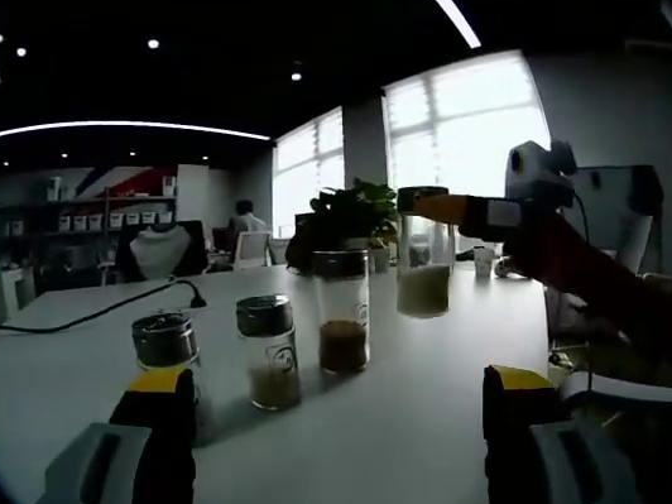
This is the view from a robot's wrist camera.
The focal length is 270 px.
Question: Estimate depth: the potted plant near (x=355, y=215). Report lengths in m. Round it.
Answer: 1.0 m

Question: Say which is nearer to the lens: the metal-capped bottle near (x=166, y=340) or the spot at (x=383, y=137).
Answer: The metal-capped bottle near (x=166, y=340)

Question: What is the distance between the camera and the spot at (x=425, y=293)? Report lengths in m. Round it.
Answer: 0.2 m

